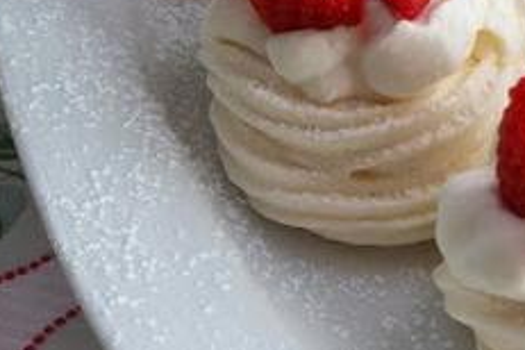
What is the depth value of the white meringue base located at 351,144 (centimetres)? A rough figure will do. approximately 47 centimetres
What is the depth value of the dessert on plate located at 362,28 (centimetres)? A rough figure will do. approximately 47 centimetres
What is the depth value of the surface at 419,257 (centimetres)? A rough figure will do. approximately 47 centimetres
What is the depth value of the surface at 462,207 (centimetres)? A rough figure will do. approximately 43 centimetres
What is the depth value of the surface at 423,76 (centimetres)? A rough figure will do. approximately 46 centimetres
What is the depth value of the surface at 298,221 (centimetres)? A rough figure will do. approximately 46 centimetres
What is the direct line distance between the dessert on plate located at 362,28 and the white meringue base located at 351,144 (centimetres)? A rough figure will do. approximately 2 centimetres
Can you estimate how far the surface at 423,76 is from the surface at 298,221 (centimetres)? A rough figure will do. approximately 4 centimetres
